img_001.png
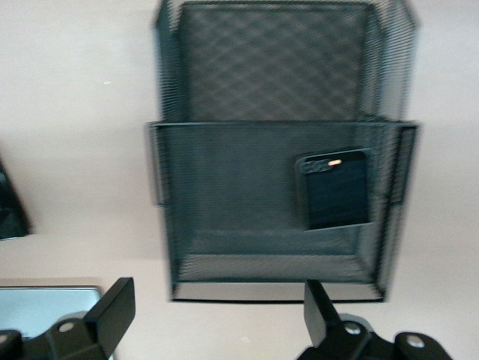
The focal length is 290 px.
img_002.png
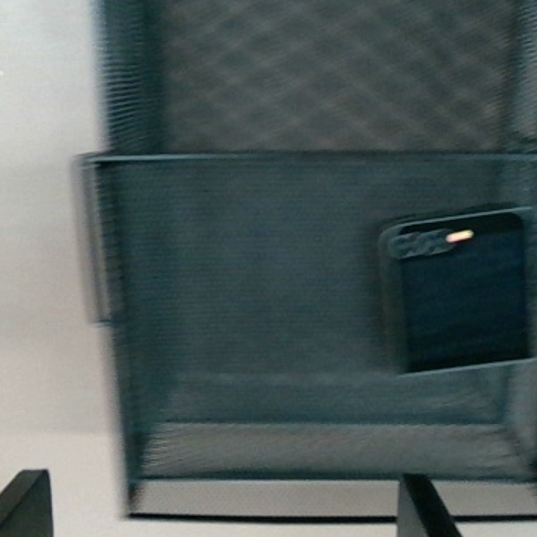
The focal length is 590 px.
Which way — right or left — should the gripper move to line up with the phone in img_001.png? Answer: right
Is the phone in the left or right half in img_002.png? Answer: right
